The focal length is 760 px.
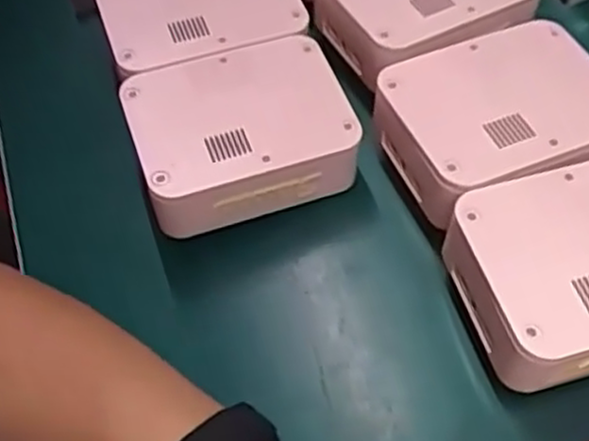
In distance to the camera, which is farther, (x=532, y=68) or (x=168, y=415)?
(x=532, y=68)

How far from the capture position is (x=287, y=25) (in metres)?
0.48

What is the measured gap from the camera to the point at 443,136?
16.32 inches

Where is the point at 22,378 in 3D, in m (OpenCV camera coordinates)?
(-0.132, 0.076, 0.369)

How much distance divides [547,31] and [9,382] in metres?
0.36

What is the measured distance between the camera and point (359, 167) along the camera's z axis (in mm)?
472

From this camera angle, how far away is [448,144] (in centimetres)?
41.0

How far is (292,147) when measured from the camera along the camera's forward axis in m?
0.43

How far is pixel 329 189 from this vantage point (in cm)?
45.8

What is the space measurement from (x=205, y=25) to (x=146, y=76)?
0.06 metres

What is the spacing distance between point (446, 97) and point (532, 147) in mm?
57

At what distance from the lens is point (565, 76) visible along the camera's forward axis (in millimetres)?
434

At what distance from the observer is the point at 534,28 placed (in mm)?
464

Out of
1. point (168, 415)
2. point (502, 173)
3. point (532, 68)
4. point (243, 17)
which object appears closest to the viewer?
point (168, 415)

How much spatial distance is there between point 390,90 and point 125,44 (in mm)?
172

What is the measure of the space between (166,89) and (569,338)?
272 millimetres

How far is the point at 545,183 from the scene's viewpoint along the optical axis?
39.9 cm

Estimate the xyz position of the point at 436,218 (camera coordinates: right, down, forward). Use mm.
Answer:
(80, -1, 424)

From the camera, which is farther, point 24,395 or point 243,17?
point 243,17

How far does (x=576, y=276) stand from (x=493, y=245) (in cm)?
4.2

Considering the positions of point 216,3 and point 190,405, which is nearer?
point 190,405

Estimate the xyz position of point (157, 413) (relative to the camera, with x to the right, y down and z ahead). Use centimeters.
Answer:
(-6.5, 9.2, 36.2)

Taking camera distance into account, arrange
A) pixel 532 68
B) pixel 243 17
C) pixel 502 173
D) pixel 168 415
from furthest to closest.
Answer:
1. pixel 243 17
2. pixel 532 68
3. pixel 502 173
4. pixel 168 415
